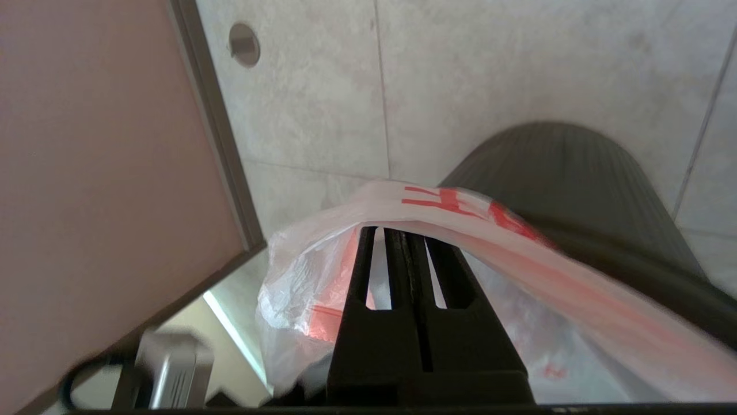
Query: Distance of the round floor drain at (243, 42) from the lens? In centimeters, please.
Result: Roughly 53.1 centimeters from the viewpoint.
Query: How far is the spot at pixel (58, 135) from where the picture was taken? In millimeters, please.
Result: 433 millimeters from the camera.
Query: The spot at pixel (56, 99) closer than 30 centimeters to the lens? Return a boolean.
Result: false
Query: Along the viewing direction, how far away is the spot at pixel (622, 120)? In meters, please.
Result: Estimated at 0.328 meters.
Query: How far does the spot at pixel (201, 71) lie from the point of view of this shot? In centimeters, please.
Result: Roughly 56.9 centimeters from the viewpoint.
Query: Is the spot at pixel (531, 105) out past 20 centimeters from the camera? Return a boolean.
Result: true
